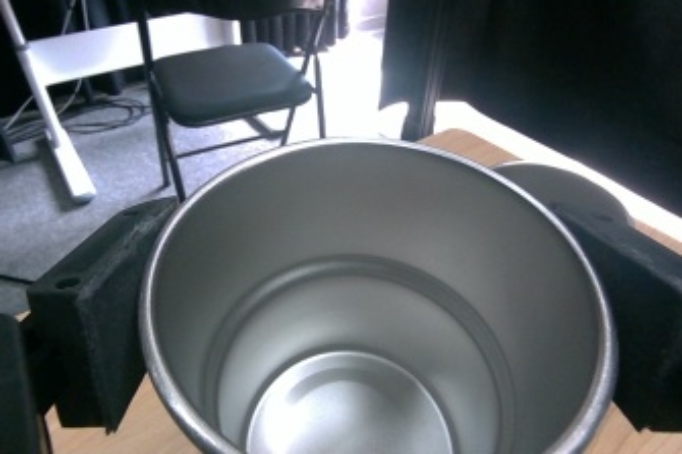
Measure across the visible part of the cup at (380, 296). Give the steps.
True span ≈ 7.1 cm
Endpoints: (141, 296), (603, 296)
Apparent span = 603 - 141 = 462 px
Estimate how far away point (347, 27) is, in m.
2.57
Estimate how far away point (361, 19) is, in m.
2.67
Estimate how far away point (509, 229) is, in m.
0.09
